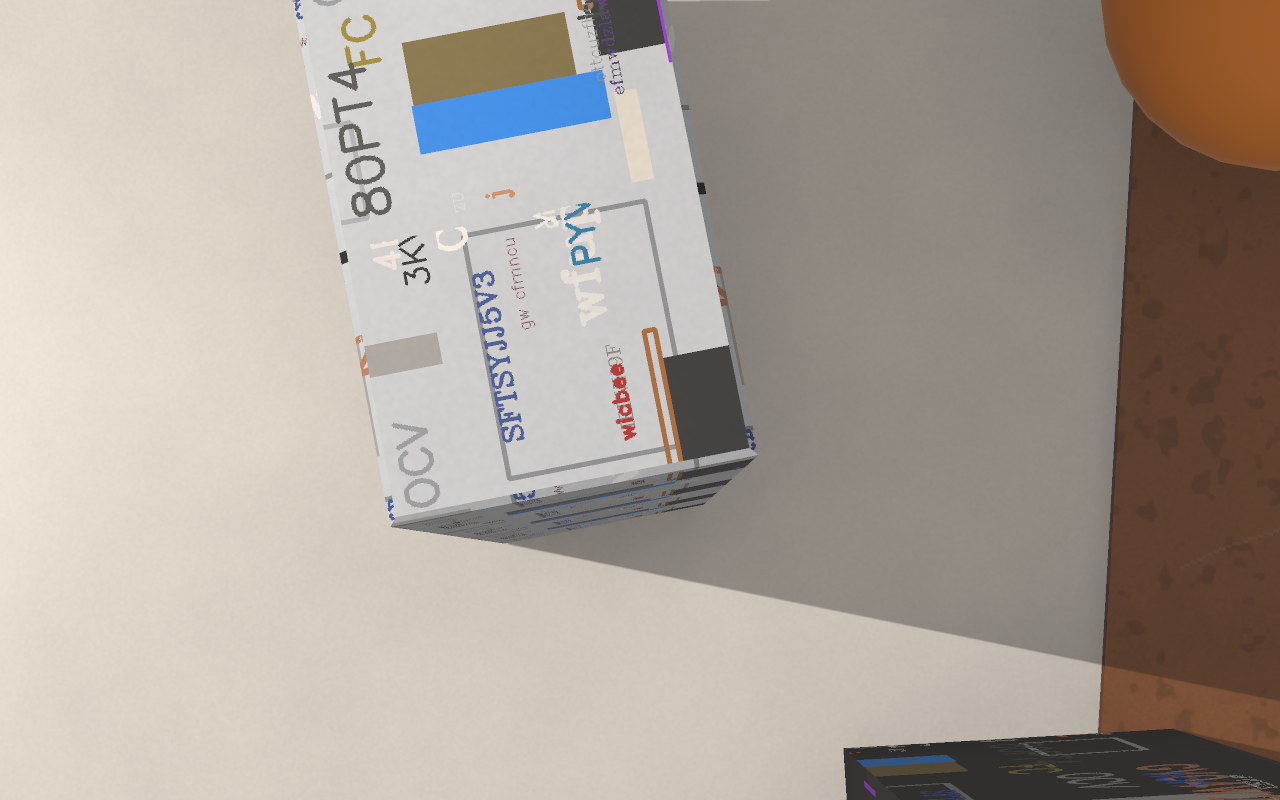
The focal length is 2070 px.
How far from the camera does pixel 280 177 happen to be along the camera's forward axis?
1.243 feet

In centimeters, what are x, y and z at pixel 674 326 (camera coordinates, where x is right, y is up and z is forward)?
(0.3, 0.7, 20.2)

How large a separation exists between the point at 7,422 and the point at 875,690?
16.5 centimetres

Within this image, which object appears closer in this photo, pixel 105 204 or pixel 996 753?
pixel 996 753

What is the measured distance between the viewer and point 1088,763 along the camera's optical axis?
319 millimetres

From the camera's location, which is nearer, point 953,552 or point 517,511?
point 517,511

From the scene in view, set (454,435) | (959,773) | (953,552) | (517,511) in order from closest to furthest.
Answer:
1. (454,435)
2. (517,511)
3. (959,773)
4. (953,552)

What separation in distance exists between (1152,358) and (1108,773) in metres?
0.096

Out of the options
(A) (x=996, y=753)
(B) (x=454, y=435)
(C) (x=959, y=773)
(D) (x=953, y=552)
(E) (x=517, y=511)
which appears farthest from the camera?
(D) (x=953, y=552)

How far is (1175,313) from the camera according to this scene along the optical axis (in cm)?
37.5

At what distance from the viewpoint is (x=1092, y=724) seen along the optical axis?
37.1cm

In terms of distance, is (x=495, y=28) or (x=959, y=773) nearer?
(x=495, y=28)

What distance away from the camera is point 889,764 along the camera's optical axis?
33.5 cm

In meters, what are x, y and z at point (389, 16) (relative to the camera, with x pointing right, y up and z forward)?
(-0.025, 0.038, 0.205)

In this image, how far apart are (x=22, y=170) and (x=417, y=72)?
197mm

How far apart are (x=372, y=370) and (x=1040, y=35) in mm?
215

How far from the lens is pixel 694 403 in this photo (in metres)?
0.202

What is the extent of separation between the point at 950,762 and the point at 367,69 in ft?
0.575

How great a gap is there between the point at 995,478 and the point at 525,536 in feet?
0.289

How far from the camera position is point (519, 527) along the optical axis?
29.0 centimetres

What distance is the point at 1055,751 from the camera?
0.340m

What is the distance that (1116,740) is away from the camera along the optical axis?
0.353 m

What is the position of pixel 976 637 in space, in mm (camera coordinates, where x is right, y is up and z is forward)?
(61, -43, 372)
